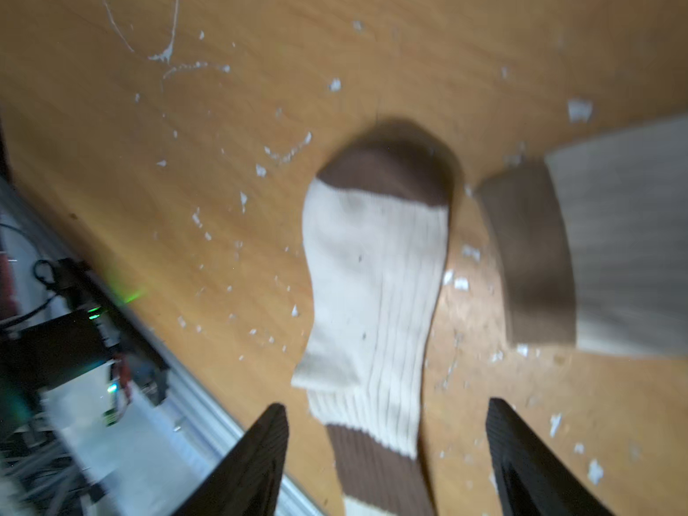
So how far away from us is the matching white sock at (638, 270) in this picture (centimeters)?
10.6

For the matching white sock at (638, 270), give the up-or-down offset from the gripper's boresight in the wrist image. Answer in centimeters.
up 3.4

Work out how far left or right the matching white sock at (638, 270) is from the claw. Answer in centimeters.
right 9.2

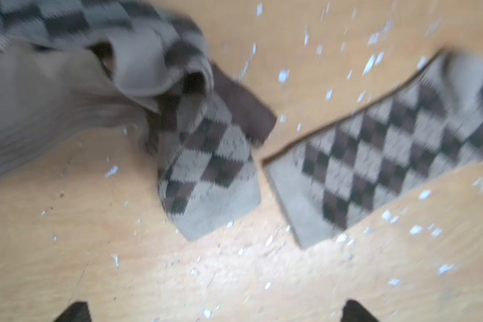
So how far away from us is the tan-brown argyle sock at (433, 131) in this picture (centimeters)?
24.8

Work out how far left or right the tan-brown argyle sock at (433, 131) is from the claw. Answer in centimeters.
right 19.7

